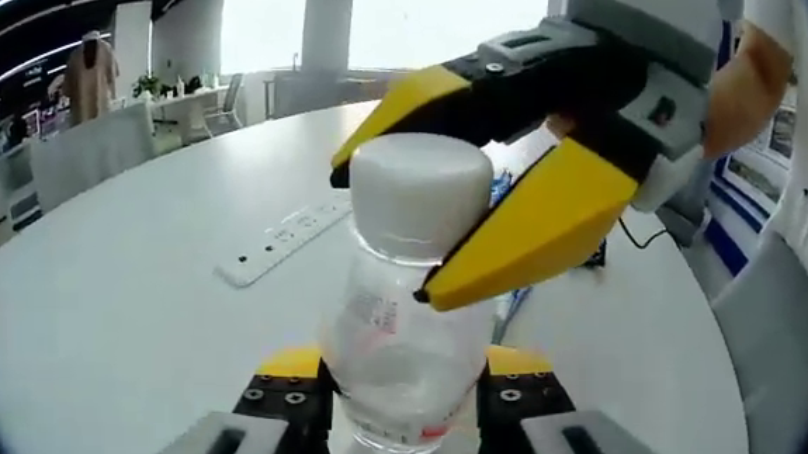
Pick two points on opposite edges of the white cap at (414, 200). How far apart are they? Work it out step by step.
Real size ~ 3.1 cm
Edges: (350, 190), (482, 212)
Size in the image = sqrt((482 - 350)**2 + (212 - 190)**2) = 134 px
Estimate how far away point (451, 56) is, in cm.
222.8
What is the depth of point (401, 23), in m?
2.249
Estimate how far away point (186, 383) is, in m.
0.151
